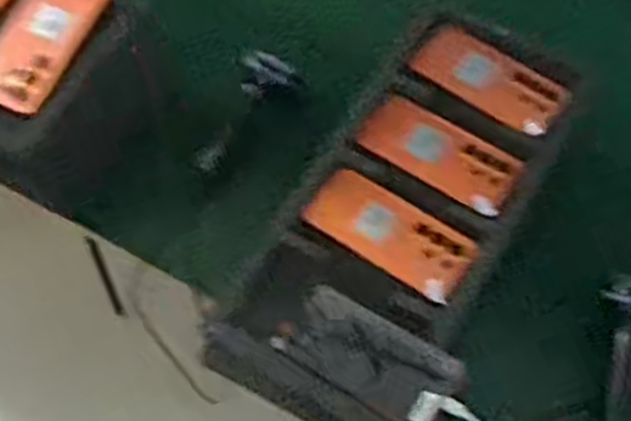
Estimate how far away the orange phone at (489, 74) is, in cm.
98.7
